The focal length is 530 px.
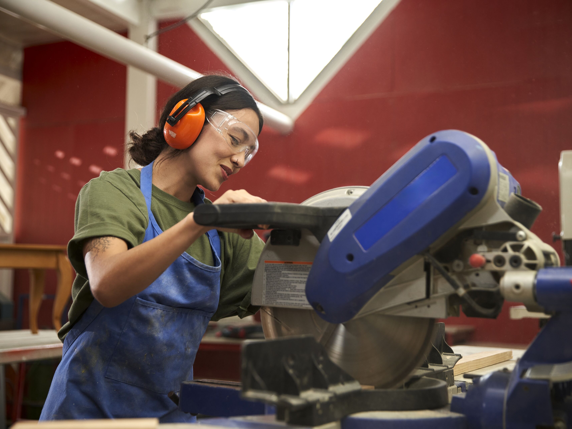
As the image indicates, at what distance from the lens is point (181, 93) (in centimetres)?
142

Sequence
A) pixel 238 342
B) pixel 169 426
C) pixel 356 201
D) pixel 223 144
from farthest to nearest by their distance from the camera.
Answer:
pixel 238 342 > pixel 223 144 > pixel 356 201 > pixel 169 426

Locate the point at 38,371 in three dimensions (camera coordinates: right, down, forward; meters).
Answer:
(-2.11, 1.35, 4.57)

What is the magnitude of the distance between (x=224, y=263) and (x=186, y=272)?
6.7 inches

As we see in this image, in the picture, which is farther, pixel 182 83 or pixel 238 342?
pixel 238 342

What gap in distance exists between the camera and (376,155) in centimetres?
447

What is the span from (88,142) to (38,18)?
3709 mm

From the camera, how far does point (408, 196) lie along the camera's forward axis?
33.4 inches

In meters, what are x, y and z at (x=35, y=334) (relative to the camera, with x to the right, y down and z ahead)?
(-1.70, 0.81, 3.63)

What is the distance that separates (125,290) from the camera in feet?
3.50

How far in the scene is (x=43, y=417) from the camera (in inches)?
48.9

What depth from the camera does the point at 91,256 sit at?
3.56ft

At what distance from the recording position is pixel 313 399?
0.76 meters

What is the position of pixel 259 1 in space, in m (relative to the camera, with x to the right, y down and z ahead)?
(-0.17, -1.38, 3.42)

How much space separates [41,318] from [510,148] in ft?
17.3

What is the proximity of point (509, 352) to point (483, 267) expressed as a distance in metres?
1.28

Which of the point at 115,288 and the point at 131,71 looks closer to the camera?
the point at 115,288

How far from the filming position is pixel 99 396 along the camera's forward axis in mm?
1217

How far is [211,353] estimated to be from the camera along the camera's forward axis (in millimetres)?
4392

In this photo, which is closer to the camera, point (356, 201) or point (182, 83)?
point (356, 201)

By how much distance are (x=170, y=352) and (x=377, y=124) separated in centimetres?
361

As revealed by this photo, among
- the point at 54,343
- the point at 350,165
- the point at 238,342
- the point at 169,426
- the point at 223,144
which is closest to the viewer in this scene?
the point at 169,426

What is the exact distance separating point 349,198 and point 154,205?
0.55 meters
